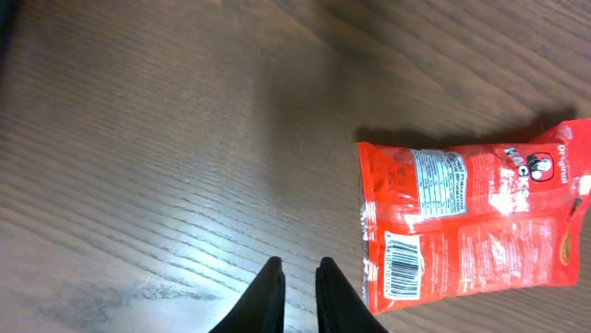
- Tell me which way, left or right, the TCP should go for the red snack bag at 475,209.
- right
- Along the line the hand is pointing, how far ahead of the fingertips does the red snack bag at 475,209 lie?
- 8.1 centimeters
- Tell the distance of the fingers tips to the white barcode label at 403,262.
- 11.4 centimeters
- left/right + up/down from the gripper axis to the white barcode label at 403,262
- 6.6 centimeters to the right and 6.2 centimeters down
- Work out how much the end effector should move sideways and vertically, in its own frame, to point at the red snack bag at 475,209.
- 10.9 centimeters to the right and 3.1 centimeters down
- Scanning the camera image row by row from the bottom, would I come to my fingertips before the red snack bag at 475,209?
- yes
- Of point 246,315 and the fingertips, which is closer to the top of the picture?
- the fingertips
